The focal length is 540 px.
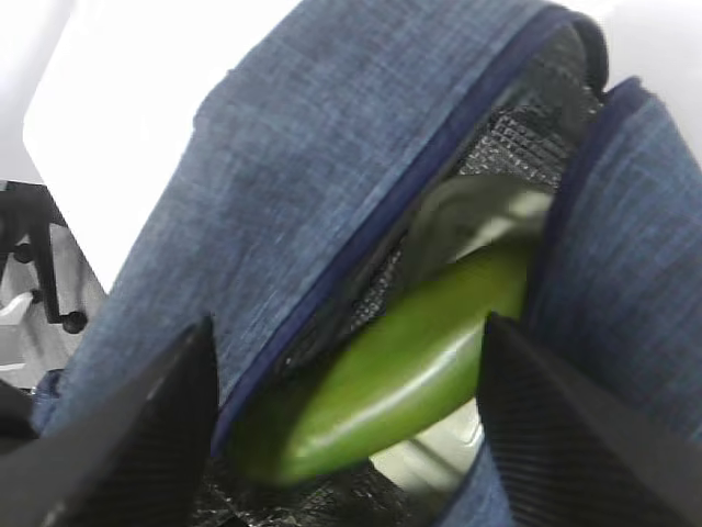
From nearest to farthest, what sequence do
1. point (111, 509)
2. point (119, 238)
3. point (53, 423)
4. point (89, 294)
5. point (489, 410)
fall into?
point (111, 509) < point (489, 410) < point (53, 423) < point (119, 238) < point (89, 294)

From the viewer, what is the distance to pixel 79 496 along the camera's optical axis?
0.062 metres

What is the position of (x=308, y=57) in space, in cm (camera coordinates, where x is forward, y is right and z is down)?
(12.1, -1.0, -4.2)

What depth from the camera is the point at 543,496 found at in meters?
0.089

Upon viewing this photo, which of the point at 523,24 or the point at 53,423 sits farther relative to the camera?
the point at 53,423

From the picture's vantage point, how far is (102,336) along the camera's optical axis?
14.8 cm

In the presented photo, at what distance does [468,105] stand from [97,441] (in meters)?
0.092

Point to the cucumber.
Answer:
(407,362)

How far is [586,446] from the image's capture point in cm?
7.4

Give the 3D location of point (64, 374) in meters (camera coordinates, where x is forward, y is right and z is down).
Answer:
(0.161, -0.086, 0.039)

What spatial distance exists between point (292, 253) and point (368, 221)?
2.2 cm

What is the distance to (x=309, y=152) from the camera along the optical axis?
123 mm

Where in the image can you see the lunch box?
(484, 215)

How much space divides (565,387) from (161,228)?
99 millimetres

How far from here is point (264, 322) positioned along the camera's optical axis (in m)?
0.144

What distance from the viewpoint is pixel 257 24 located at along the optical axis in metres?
0.402

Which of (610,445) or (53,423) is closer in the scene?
(610,445)

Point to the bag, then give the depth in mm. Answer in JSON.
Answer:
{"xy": [329, 164], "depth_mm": 123}

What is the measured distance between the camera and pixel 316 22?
0.122m
